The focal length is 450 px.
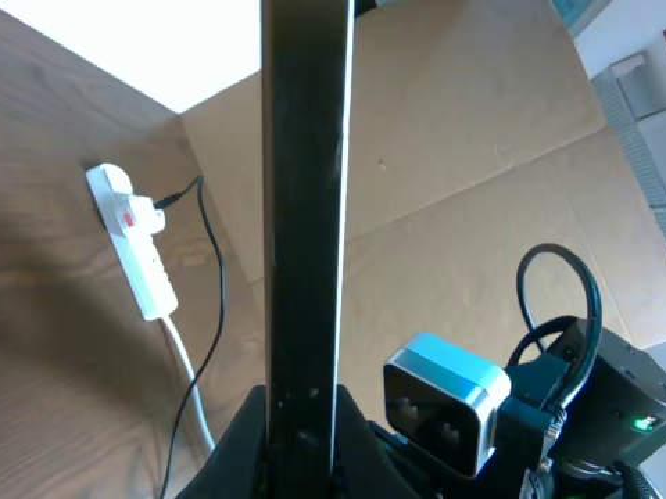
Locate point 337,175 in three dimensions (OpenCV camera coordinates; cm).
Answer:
(0.0, -0.9, 5.7)

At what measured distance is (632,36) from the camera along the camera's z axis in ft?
8.862

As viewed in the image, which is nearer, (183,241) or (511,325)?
(183,241)

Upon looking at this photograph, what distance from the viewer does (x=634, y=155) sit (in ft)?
10.168

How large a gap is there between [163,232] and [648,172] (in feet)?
10.922

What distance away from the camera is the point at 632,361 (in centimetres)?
23.1

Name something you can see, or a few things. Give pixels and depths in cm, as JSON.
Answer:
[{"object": "phone", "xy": [307, 208], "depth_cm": 5.8}]

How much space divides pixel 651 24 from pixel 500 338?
262.5 centimetres

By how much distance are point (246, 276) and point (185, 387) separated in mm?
440

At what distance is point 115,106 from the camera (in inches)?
28.06

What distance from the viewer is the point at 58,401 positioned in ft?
1.220

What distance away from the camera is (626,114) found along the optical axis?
3.166 metres

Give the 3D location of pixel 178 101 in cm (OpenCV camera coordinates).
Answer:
(-33.5, -31.9, 94.8)

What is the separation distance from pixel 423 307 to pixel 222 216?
48.0 centimetres

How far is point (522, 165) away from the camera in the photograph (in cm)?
91.3

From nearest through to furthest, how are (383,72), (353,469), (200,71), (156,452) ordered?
1. (353,469)
2. (156,452)
3. (200,71)
4. (383,72)

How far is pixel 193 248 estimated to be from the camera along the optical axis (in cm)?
79.4
